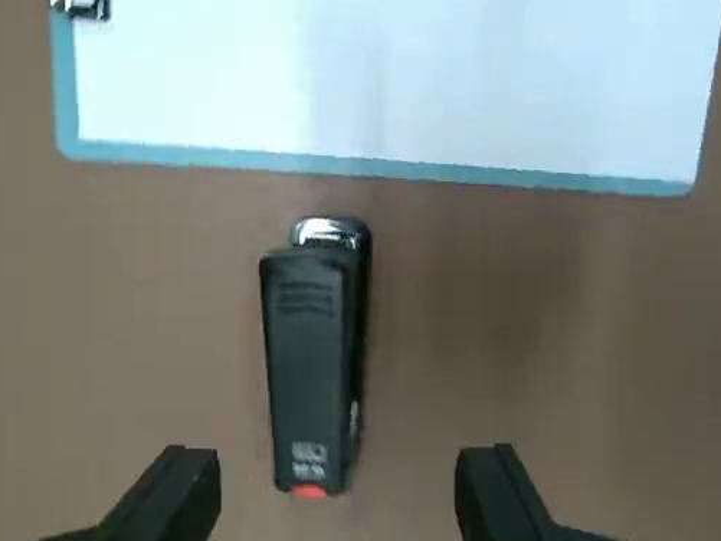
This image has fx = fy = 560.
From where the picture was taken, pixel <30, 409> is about 300 mm away.
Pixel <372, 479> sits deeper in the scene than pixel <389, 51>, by 40 mm.
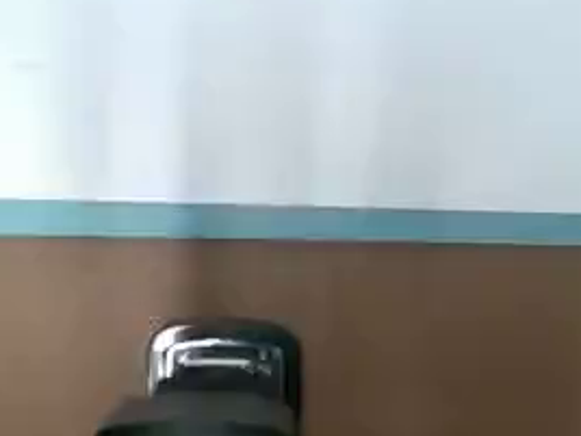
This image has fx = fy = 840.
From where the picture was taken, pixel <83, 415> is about 214 mm away.
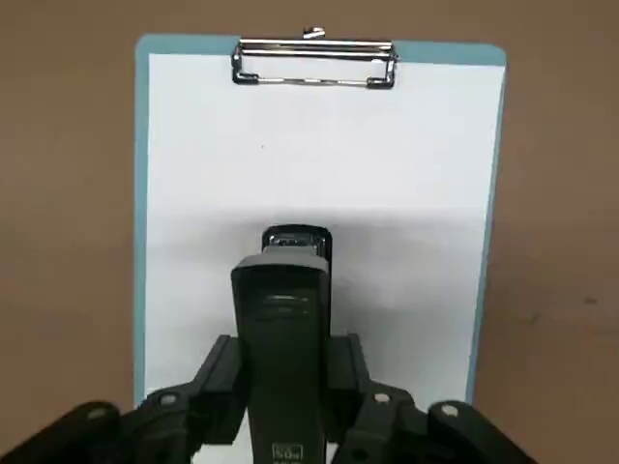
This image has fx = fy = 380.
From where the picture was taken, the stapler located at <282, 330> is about 126 mm away.
